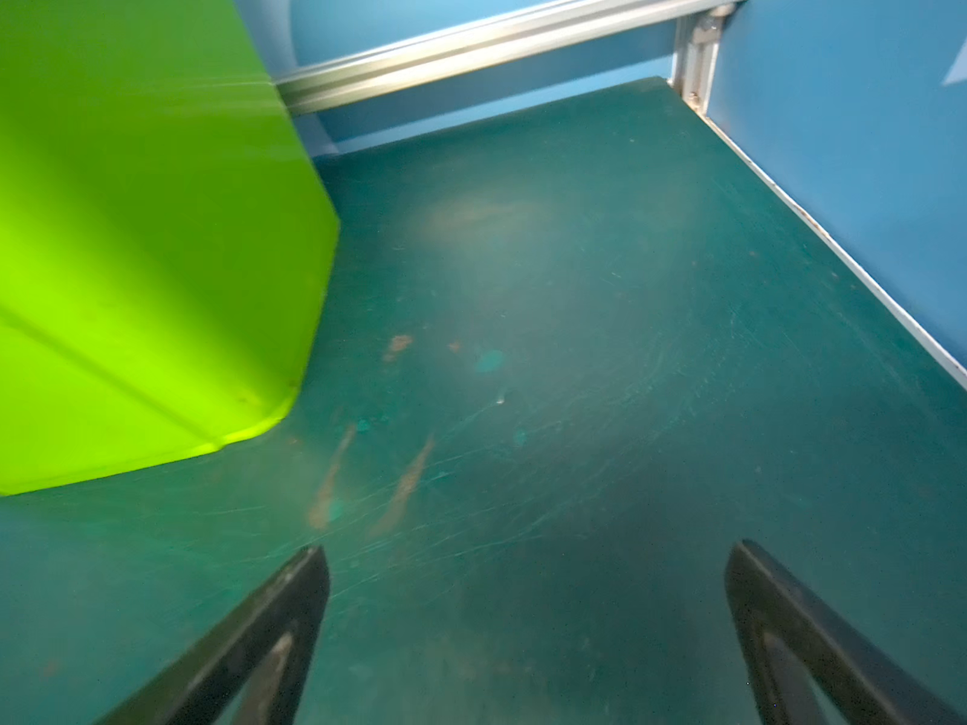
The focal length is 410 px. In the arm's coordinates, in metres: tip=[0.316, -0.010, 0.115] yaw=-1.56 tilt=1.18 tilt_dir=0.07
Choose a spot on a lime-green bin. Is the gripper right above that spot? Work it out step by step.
Lime-green bin: pixel (135, 225)
Where the gripper would land: (544, 628)
Error right in the picture ≈ -0.143 m
Error up in the picture ≈ 0.113 m
Picture right, in the arm's axes = (cos(yaw), sin(yaw)) = (cos(-1.56), sin(-1.56)) = (0.011, -1.000)
Picture up, in the arm's axes = (-sin(yaw), cos(yaw)) = (1.000, 0.011)
Move = error right × picture right + error up × picture up = -0.143 × (0.011, -1.000) + 0.113 × (1.000, 0.011) = (0.111, 0.144) m
Target = tip + move = (0.316, -0.010) + (0.111, 0.144) = (0.427, 0.134) m
Length of the move = √(0.111² + 0.144²) = 0.182 m
Lined up (within 0.02 m)? 0.182 ≥ 0.02, so no
